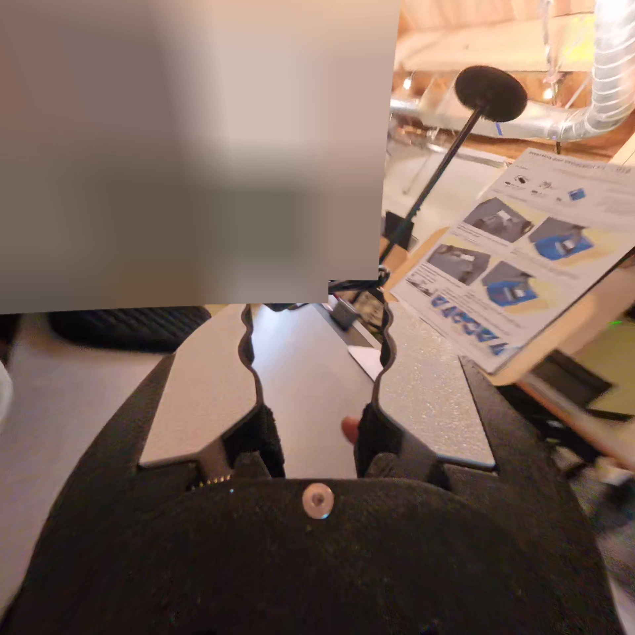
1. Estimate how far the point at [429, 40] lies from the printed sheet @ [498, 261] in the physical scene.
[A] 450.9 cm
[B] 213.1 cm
[A]
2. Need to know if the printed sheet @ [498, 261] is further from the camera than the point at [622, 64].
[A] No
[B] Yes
[A]
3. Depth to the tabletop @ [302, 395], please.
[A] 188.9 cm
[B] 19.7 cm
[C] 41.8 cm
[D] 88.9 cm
[C]
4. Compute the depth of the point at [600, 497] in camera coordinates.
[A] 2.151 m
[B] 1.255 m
[B]
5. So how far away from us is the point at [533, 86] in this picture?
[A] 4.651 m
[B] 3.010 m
[B]
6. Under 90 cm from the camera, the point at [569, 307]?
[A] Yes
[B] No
[A]
